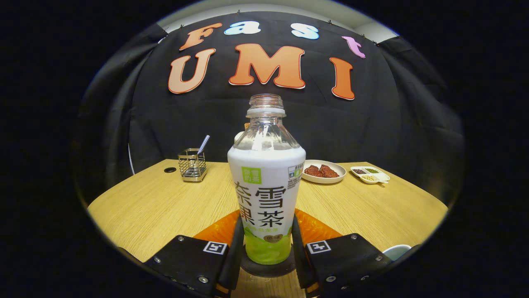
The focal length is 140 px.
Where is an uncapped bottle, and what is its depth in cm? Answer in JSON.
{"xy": [267, 182], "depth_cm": 8.0}
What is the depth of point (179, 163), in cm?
34.6
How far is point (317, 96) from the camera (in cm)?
54.9
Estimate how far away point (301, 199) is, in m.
0.297
